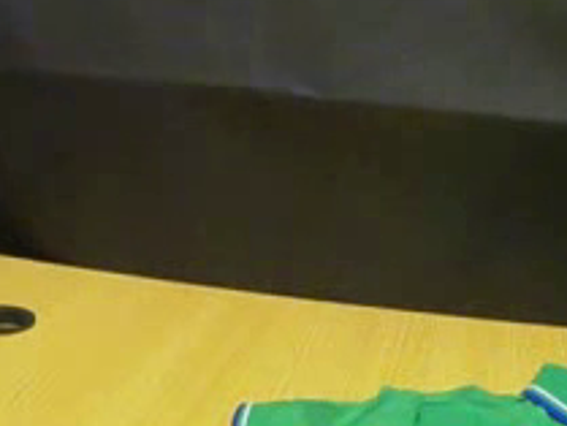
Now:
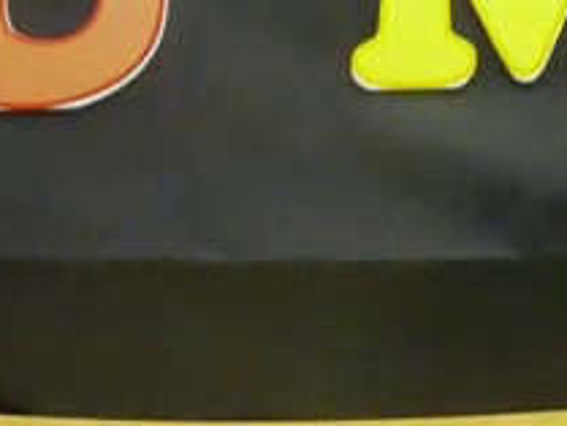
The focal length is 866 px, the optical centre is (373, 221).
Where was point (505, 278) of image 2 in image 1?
out of view
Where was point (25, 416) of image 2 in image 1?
[65, 265]
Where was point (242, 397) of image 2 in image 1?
[319, 270]
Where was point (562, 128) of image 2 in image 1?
out of view
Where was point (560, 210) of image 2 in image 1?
out of view
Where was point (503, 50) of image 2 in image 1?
out of view
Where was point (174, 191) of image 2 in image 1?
[274, 16]
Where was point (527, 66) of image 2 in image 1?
out of view
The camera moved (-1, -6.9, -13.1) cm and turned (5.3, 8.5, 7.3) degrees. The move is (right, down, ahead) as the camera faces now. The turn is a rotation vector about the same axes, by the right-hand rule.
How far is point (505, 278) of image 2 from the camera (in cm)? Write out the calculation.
Same point in image 1: out of view, so can't triangulate
Estimated depth: about 77.6 cm
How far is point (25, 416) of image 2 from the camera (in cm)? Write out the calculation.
Same point in image 1: (65, 265)
Lens distortion: too large to triangulate
Estimated depth: about 75.8 cm
